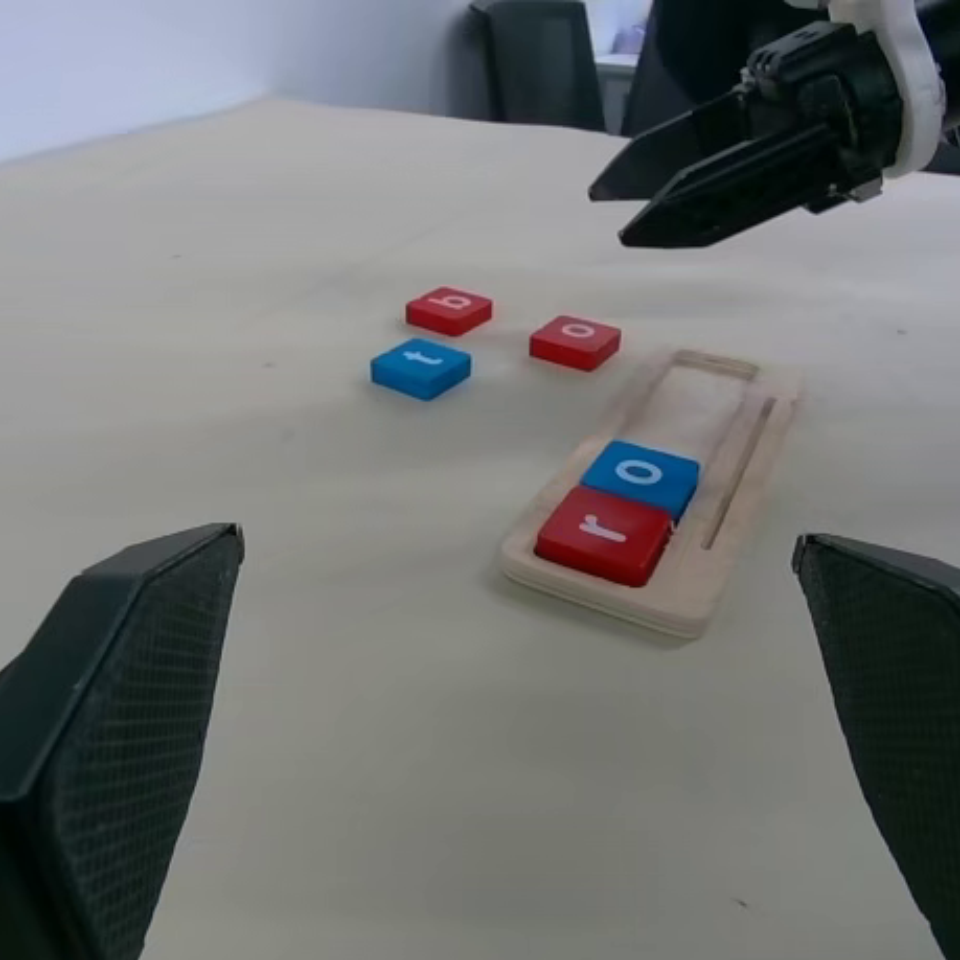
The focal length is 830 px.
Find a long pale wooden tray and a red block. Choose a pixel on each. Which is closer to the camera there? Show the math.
Long pale wooden tray: at (735, 433), depth: about 31.4 cm
Red block: at (613, 538), depth: about 23.3 cm
Depths: 23.3 < 31.4
Closer: red block
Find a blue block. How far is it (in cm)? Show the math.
Pixel: (417, 367)
Edge pixels: (380, 355), (460, 382)
Span in the image = sqrt((460 - 380)^2 + (382 - 355)^2) = 84 px
Real span: about 3.5 cm
Distance from the camera = focal length * real span / span in the image = 830 * 3.5 / 84 = 34.6 cm
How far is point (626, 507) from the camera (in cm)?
24.6
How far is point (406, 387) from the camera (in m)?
0.336
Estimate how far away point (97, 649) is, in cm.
6.6
